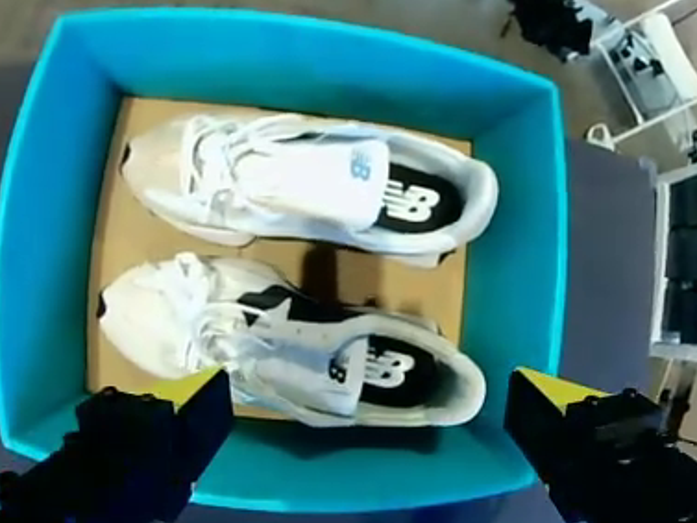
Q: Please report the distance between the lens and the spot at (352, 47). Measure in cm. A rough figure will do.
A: 23 centimeters.
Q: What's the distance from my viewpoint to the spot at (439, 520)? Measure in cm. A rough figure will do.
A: 35 centimeters.
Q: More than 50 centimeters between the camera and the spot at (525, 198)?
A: Nope.
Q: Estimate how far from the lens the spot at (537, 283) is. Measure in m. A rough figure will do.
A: 0.25 meters.
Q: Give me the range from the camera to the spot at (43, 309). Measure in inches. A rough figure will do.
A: 9 inches.
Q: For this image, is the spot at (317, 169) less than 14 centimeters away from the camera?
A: Nope.
